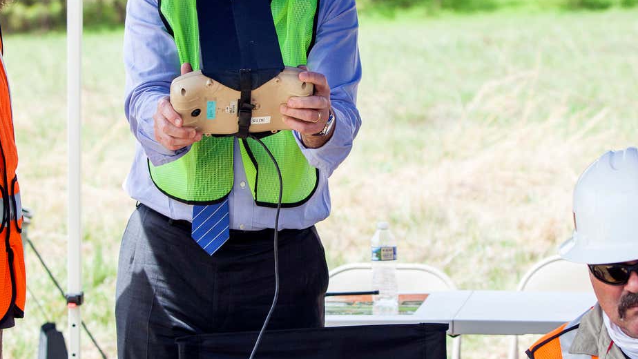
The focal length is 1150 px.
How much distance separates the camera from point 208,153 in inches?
127

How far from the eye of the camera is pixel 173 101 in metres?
2.85

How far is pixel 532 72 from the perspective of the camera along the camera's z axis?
1441cm

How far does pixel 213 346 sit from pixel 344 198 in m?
6.54

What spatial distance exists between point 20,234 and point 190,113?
0.77 meters

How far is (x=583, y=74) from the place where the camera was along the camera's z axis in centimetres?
1496

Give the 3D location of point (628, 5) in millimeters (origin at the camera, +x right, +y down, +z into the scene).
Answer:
(6916, -3876, 25453)

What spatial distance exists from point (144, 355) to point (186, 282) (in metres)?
0.25

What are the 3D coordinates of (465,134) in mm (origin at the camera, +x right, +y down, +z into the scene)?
(1518, -468, 11864)

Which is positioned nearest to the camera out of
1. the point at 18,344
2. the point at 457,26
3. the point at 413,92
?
the point at 18,344

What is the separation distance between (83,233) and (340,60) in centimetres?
616

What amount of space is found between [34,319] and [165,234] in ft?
13.3

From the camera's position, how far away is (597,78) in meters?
14.6

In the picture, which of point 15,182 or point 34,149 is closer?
point 15,182

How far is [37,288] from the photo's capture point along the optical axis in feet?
24.7

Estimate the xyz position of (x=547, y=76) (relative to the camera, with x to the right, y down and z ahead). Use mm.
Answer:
(2989, -1338, 14928)

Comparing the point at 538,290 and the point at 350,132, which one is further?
the point at 538,290

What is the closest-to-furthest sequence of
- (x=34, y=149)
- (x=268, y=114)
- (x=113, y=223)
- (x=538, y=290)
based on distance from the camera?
(x=268, y=114) → (x=538, y=290) → (x=113, y=223) → (x=34, y=149)

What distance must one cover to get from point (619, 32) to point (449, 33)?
3.17 meters

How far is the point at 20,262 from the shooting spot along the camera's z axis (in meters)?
3.26

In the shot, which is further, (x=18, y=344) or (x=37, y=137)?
(x=37, y=137)

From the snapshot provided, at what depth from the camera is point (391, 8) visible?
2766 cm

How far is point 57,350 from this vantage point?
15.8 ft
